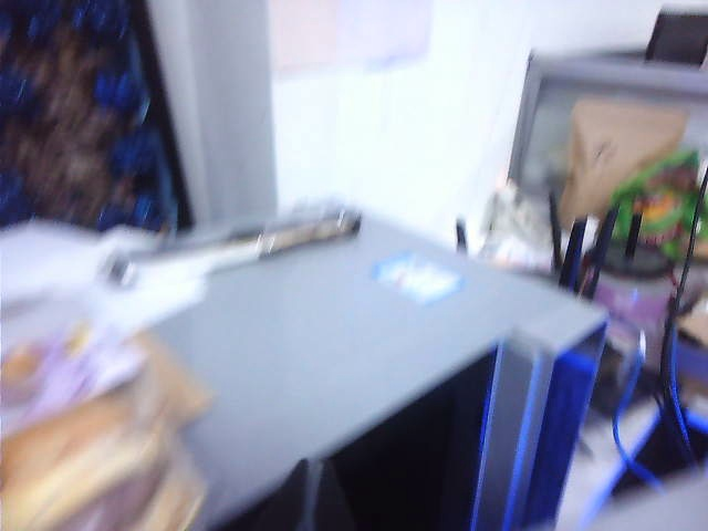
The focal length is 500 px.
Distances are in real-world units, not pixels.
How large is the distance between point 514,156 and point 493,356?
3.107 feet

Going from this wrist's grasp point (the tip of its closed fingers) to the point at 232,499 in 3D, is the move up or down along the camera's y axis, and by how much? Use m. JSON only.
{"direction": "down", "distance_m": 0.060}

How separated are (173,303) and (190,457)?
14.1cm

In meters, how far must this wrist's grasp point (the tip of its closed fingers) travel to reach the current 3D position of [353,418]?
0.168

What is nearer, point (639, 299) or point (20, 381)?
point (20, 381)

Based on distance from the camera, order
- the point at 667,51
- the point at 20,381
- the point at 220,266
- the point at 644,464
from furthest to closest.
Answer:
the point at 667,51 → the point at 644,464 → the point at 220,266 → the point at 20,381

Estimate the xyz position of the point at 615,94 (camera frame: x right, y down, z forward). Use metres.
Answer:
(0.519, -0.355, 1.040)

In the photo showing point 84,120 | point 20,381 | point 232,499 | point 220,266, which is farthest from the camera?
point 84,120

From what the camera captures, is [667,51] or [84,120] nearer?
[84,120]

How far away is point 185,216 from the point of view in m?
0.615

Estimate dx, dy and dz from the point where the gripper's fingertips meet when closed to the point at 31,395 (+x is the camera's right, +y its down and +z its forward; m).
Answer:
(-0.103, 0.006, 0.076)

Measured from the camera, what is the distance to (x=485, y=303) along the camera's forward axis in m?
0.364

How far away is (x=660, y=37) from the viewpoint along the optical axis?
1253 millimetres

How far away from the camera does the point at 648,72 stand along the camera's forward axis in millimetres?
983

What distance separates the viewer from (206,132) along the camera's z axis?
75.0cm

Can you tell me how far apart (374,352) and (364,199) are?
0.508 m

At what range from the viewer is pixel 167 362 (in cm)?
29.2

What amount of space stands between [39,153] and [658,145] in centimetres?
95.0

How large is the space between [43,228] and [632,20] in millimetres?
1711

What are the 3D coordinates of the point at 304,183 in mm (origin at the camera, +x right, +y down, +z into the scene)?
(-82, -116, 695)

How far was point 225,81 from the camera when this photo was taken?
2.206 feet

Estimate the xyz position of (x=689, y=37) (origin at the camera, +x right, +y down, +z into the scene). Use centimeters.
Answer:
(88.3, -62.3, 135.9)

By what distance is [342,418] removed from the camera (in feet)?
0.846

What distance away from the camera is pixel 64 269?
38.1 cm

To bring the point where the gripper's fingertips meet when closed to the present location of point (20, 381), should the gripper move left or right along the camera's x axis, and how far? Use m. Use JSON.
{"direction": "left", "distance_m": 0.110}

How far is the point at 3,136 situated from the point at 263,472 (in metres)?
0.467

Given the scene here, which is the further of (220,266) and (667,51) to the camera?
(667,51)
